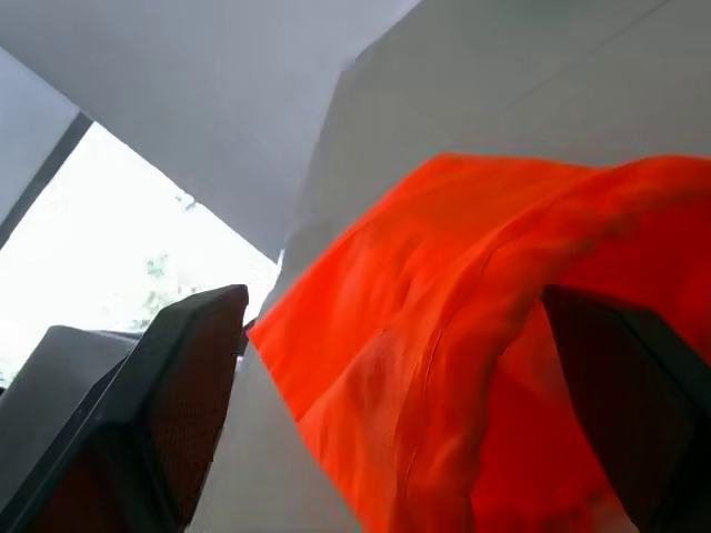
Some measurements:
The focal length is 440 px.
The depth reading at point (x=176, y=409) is 7 centimetres.
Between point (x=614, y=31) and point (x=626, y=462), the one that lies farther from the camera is point (x=614, y=31).
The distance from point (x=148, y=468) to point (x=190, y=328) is 2 centimetres.
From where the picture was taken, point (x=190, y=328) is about 7 centimetres away.
